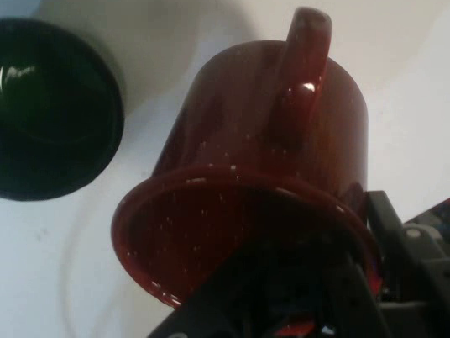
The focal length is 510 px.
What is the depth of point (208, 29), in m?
0.325
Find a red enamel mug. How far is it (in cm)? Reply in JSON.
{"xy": [259, 178], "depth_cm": 13.6}
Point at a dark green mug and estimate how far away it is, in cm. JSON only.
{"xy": [51, 109], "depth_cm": 31.7}
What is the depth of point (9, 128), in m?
0.312
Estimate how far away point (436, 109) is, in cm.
36.8
